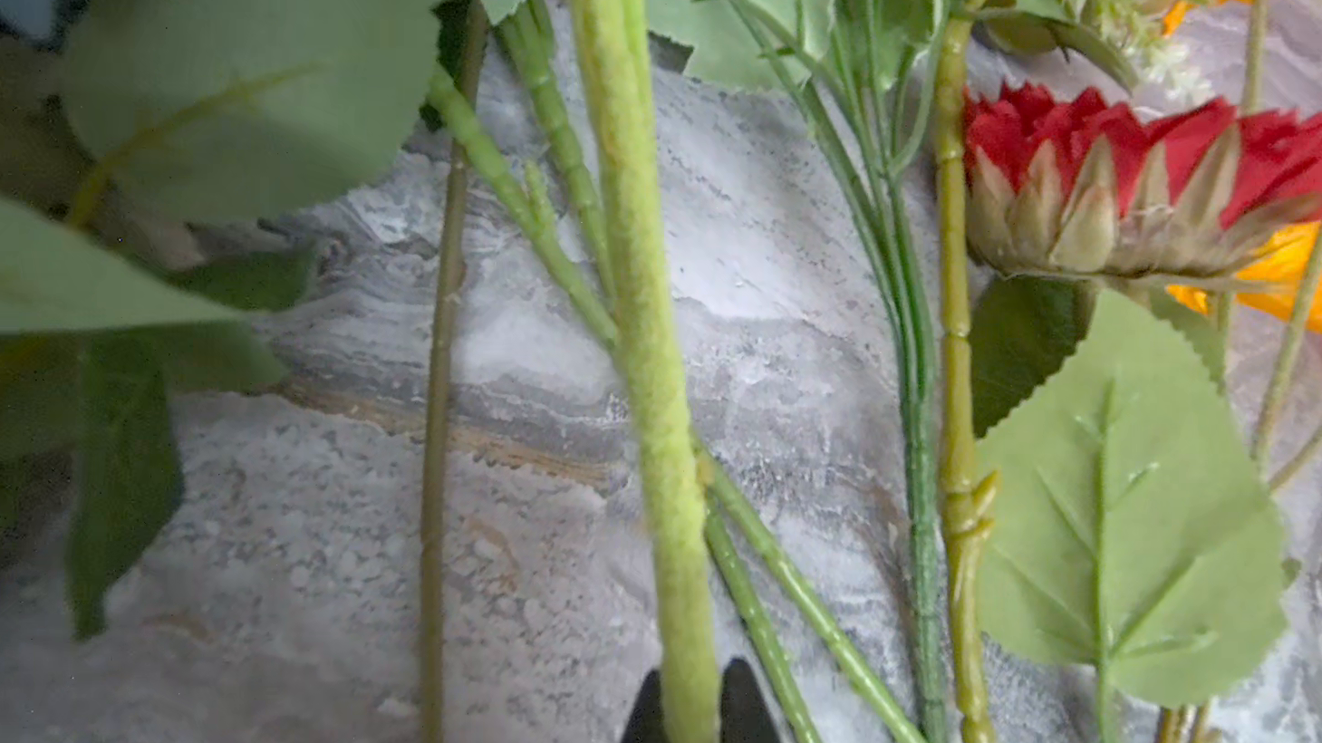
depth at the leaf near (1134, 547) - 14 cm
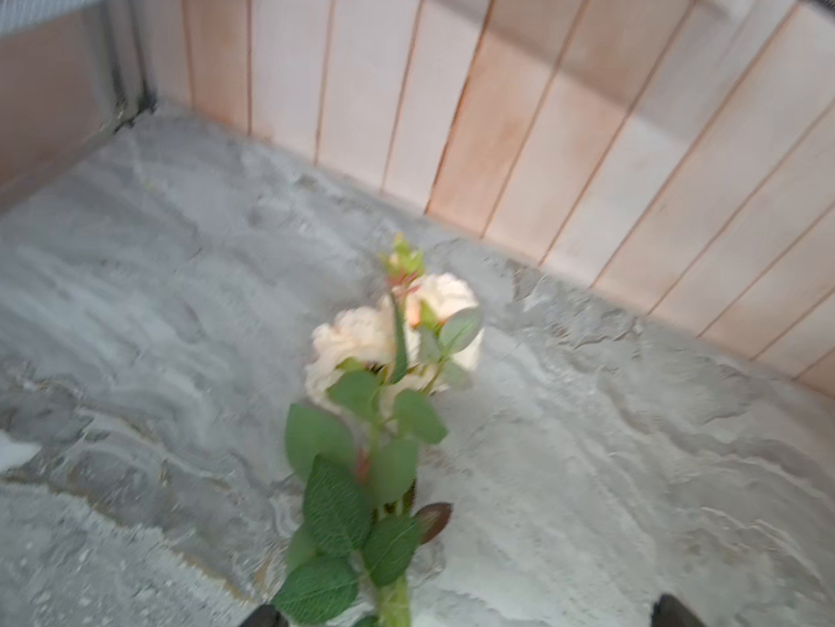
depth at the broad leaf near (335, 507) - 24 cm
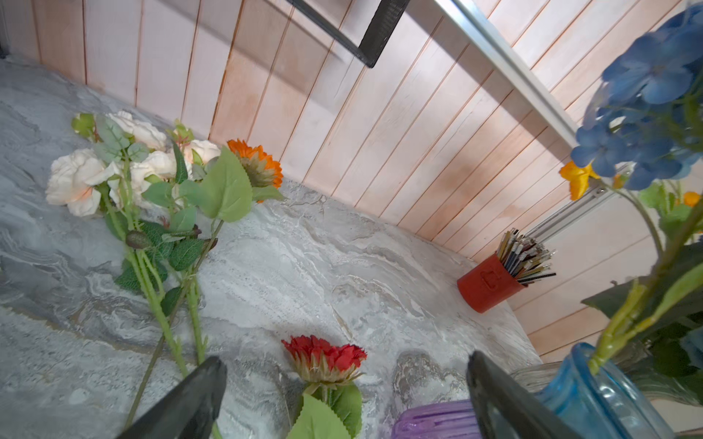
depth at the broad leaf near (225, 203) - 33 cm
